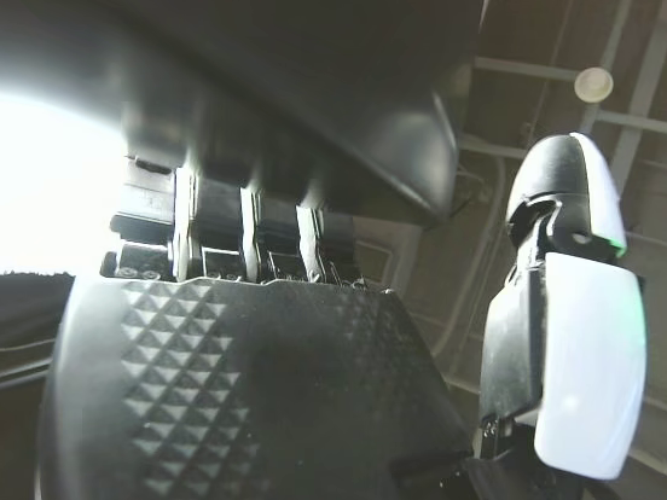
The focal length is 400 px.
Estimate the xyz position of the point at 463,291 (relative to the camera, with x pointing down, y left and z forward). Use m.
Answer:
(0.237, -0.738, 2.236)

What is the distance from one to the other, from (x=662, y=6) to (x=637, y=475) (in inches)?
105.66

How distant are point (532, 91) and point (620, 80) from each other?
1.565 ft

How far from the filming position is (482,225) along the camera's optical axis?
7.328ft

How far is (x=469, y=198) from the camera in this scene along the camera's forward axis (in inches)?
89.07

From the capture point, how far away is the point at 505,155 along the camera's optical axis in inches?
86.07

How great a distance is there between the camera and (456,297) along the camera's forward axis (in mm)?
2245

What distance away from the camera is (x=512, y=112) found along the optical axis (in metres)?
2.304

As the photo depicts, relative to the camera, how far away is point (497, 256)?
2.194m

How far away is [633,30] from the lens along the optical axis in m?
2.153

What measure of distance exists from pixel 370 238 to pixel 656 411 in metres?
2.003

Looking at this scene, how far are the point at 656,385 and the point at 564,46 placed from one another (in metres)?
2.118

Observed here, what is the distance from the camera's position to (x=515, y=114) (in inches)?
90.42

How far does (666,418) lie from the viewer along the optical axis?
7.057 feet

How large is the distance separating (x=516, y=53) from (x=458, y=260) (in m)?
1.352

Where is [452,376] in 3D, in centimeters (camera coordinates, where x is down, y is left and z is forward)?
(71.1, -67.0, 219.8)

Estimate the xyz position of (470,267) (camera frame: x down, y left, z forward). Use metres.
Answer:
(0.099, -0.779, 2.236)
